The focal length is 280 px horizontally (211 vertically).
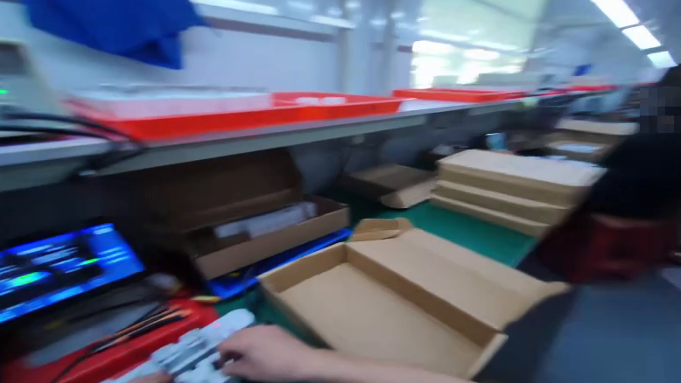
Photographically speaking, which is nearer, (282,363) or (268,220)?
(282,363)

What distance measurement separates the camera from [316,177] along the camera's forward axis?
1109 millimetres

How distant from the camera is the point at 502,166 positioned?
89.2 cm

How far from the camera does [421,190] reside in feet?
3.713

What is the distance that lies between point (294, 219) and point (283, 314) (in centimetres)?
41.6

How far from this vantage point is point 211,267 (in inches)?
24.61

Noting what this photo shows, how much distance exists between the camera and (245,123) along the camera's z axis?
47.2 cm

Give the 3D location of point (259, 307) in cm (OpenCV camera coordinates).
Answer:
(-17.5, 33.1, 56.7)

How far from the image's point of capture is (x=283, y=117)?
0.519 meters

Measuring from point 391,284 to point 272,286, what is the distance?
0.257 meters

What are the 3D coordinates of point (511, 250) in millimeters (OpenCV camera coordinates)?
(514, 238, 836)

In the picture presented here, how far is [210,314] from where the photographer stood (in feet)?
1.769

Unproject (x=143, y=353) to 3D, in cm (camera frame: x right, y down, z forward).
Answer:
(-34.6, 37.7, 44.6)

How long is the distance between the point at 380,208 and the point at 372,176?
9.85 inches

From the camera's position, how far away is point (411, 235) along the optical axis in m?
0.831

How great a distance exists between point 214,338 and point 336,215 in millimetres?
451

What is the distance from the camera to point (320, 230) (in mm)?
746

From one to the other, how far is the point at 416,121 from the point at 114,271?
2.927ft

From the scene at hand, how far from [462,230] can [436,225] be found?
8.6 cm
